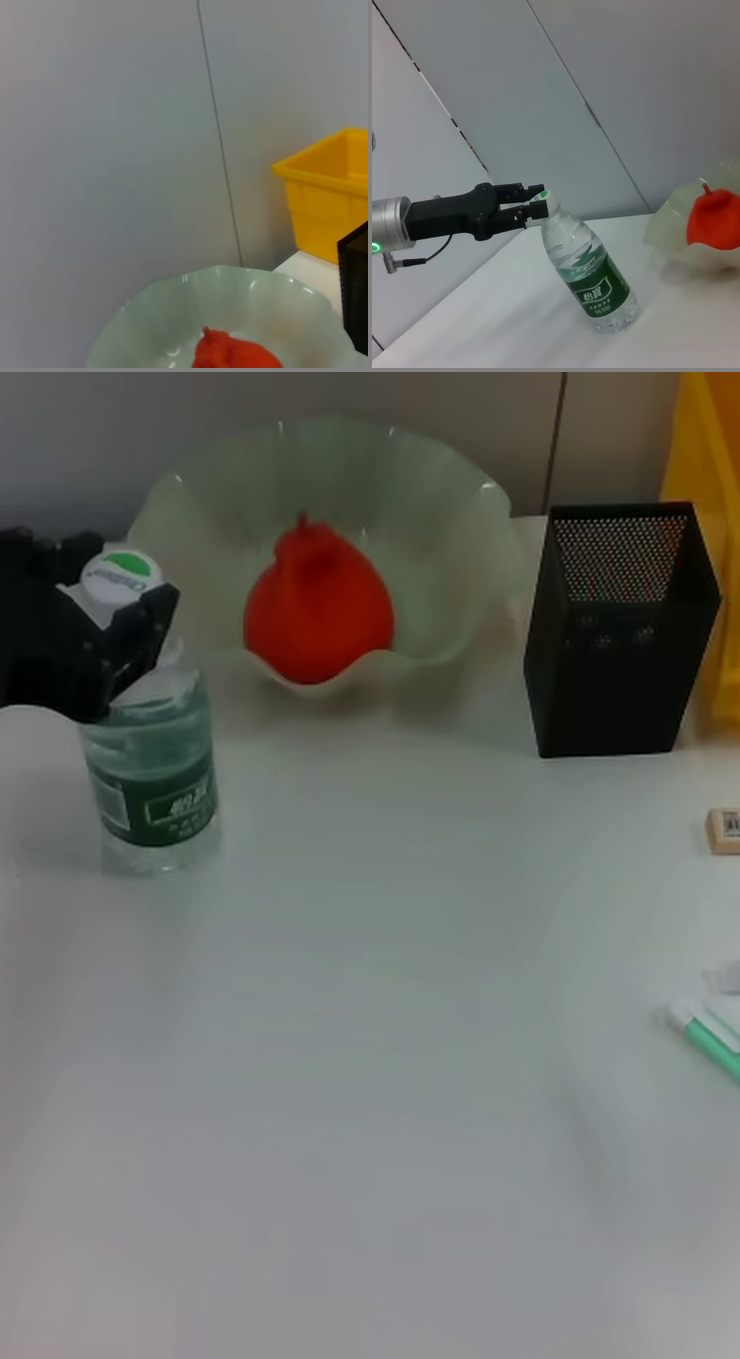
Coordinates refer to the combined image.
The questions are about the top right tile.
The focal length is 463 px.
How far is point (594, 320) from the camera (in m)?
0.536
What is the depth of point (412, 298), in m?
0.969
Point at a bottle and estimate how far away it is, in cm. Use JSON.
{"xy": [591, 272], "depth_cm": 51.1}
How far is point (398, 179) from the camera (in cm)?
97.7
